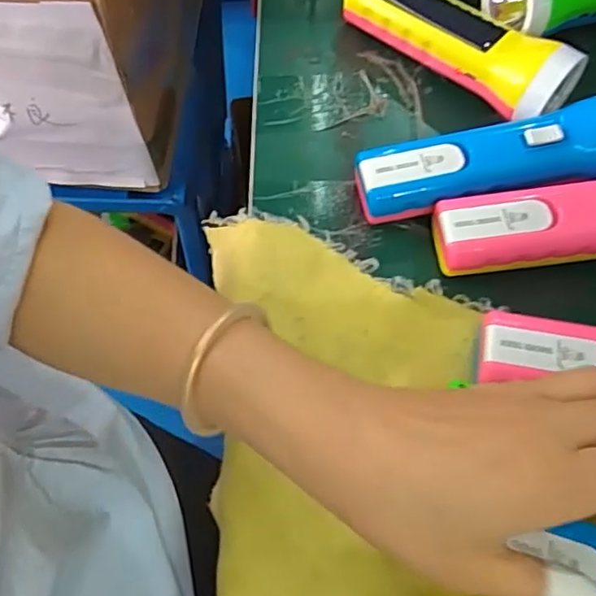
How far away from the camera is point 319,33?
43.2 cm

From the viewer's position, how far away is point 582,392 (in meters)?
0.24

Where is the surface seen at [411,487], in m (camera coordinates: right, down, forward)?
(0.039, 0.065, 0.211)

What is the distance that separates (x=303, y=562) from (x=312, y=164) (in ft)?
0.76

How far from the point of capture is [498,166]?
347 millimetres

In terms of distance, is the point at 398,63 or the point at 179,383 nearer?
the point at 179,383

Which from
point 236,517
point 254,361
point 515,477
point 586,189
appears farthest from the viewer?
point 586,189

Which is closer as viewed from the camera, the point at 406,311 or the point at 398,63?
the point at 406,311

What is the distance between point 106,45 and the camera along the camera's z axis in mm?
405

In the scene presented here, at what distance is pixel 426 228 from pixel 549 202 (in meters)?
0.07

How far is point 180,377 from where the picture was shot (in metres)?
0.26

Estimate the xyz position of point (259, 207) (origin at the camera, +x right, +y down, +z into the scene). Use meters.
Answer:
(-0.024, -0.057, 0.377)

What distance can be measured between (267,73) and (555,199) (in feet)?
0.69

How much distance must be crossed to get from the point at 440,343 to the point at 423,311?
0.068 ft

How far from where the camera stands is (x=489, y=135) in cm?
35.4

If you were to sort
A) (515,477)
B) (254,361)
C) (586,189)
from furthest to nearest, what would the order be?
(586,189) → (254,361) → (515,477)

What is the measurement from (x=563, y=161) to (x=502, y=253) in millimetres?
68

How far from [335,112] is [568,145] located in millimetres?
147

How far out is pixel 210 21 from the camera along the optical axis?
0.66m

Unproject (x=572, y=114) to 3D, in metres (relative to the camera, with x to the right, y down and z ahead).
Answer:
(0.161, -0.108, 0.355)

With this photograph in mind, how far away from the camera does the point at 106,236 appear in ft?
0.95

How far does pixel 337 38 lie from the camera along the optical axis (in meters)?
0.43

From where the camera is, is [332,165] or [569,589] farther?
[332,165]
